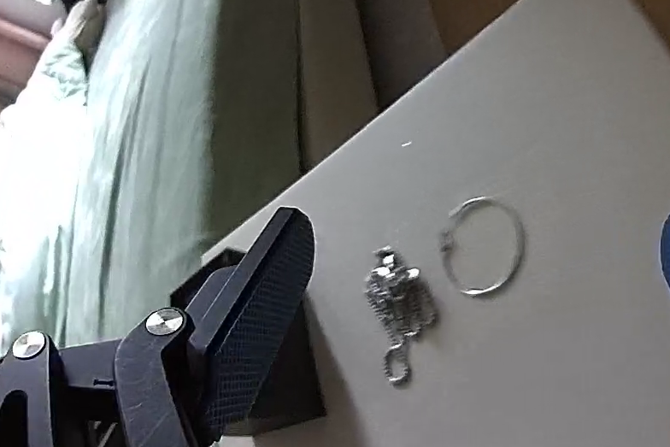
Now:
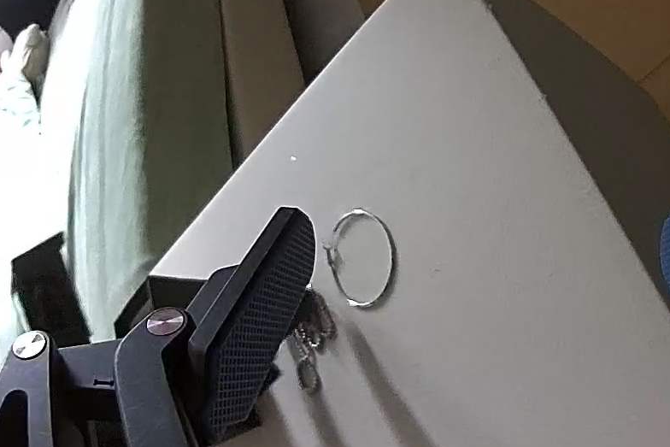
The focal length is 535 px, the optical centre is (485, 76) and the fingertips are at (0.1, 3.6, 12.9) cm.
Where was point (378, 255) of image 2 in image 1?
[500, 244]
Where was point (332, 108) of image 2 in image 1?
[441, 106]
